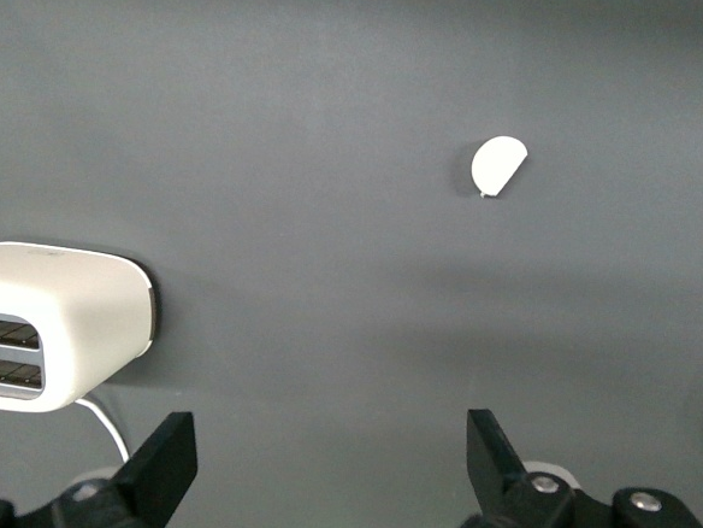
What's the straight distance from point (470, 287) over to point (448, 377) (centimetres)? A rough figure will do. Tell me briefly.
My estimate is 12 cm.
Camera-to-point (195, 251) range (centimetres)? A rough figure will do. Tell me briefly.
Its depth is about 57 cm.
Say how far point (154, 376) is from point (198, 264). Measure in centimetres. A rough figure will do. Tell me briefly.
That's roughly 17 cm.
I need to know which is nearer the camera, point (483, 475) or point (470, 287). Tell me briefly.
That's point (483, 475).
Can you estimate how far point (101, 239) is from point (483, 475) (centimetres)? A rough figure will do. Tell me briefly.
I get 58 cm.
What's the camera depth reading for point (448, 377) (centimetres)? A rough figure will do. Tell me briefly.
It's about 57 cm away.
